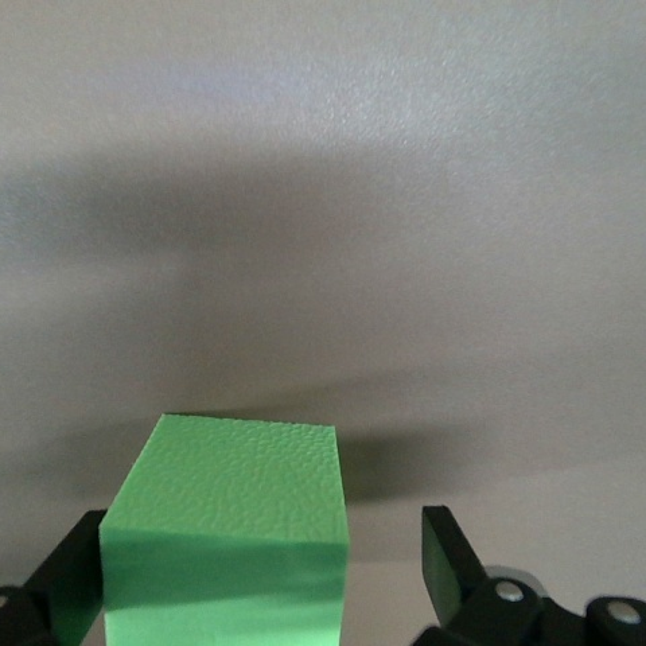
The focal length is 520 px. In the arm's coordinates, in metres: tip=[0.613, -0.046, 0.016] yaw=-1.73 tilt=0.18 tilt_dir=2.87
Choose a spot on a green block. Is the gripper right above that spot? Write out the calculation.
Green block: pixel (225, 537)
Where the gripper would land: (270, 514)
Offset right in the image ~ -0.007 m
Offset up in the image ~ 0.021 m (measured parallel to the ground, though from here the point appears below the landing spot)
Image right, in the arm's axes = (cos(yaw), sin(yaw)) = (cos(-1.73), sin(-1.73)) = (-0.159, -0.987)
Image up, in the arm's axes = (-sin(yaw), cos(yaw)) = (0.987, -0.159)
Move = offset right * image right + offset up * image up = -0.007 * (-0.159, -0.987) + 0.021 * (0.987, -0.159) = (0.022, 0.004) m
Goal = tip + move = (0.613, -0.046) + (0.022, 0.004) = (0.635, -0.042) m
Distance to move = sqrt(0.022**2 + 0.004**2) = 0.022 m
Lined up (within 0.02 m)? 0.022 >= 0.02, so no
